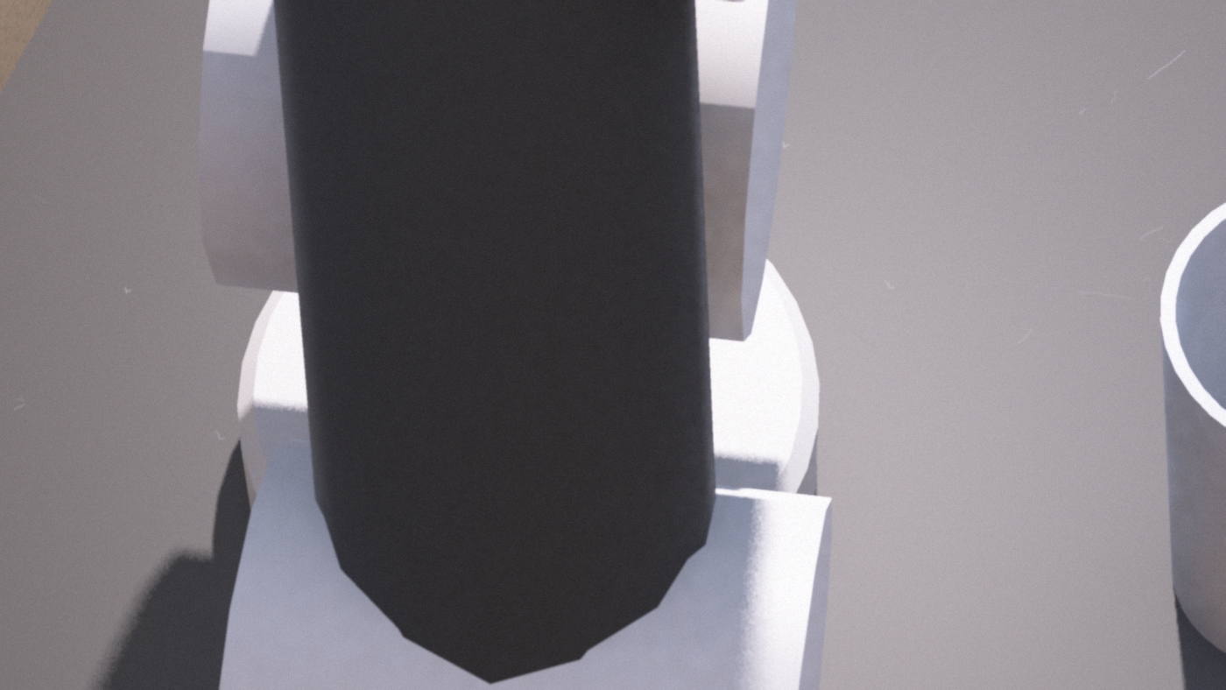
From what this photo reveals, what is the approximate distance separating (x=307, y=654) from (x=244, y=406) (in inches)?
7.22

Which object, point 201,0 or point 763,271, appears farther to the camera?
point 201,0

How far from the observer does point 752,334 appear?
107.6cm

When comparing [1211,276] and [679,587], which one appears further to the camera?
[1211,276]

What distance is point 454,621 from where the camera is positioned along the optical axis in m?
0.89

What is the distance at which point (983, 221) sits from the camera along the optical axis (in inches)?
44.68

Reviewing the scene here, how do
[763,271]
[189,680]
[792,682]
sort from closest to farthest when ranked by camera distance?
[792,682] < [763,271] < [189,680]

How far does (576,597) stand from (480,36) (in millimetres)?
115

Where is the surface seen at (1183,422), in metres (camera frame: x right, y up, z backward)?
(0.121, -0.016, -0.998)

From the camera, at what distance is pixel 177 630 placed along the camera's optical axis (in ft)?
3.53

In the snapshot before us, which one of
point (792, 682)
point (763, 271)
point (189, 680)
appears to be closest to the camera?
point (792, 682)

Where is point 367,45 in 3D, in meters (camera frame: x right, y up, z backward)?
(-0.044, 0.053, -0.840)

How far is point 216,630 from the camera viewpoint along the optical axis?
3.530 feet

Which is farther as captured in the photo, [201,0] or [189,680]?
[201,0]

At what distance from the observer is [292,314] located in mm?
1081

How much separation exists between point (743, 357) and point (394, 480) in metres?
0.21

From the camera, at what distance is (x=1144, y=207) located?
1.14 m

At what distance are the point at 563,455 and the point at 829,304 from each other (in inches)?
10.24

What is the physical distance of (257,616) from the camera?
89.6 cm

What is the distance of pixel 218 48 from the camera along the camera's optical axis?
925mm

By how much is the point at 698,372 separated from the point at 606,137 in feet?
0.20

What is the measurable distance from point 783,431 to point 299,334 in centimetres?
11.3

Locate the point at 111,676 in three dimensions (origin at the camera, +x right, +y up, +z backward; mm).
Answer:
(-114, -75, -1070)
